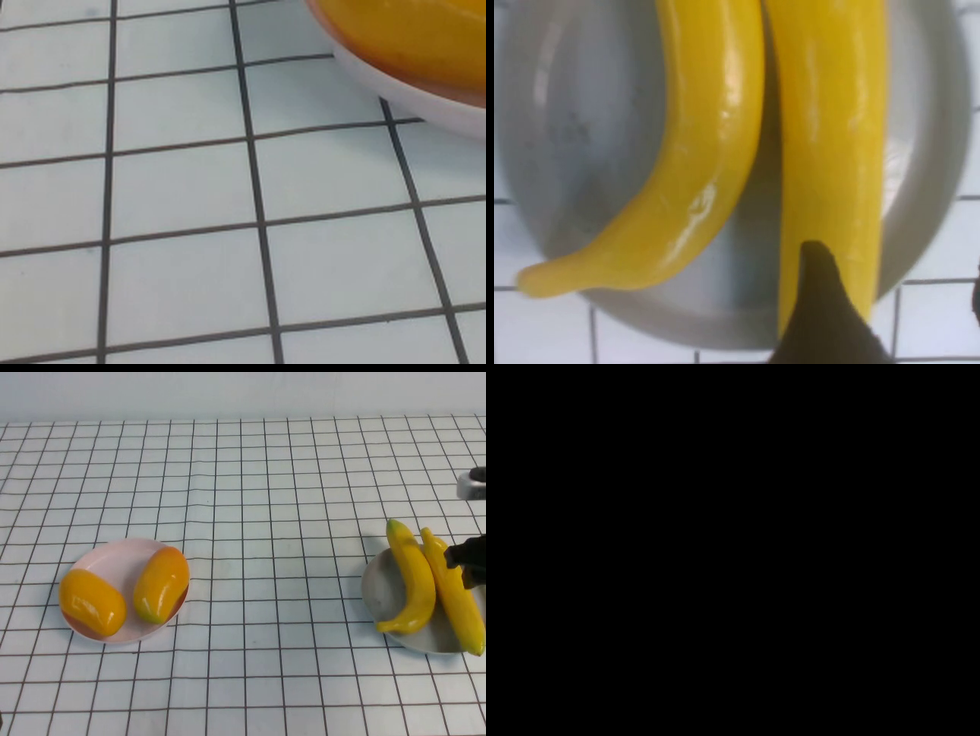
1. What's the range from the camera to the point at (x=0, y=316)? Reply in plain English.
10.7 inches from the camera.
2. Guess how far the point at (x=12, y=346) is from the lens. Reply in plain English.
Estimated at 10.4 inches.
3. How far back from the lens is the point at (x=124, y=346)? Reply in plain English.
Looks like 10.3 inches.
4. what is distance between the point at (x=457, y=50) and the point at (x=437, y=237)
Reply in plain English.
The distance is about 2.4 inches.
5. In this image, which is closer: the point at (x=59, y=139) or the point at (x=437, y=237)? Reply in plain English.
It's the point at (x=437, y=237).
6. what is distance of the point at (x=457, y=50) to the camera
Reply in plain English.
Depth: 11.4 inches.
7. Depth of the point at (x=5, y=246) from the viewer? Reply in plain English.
The depth is 11.4 inches.
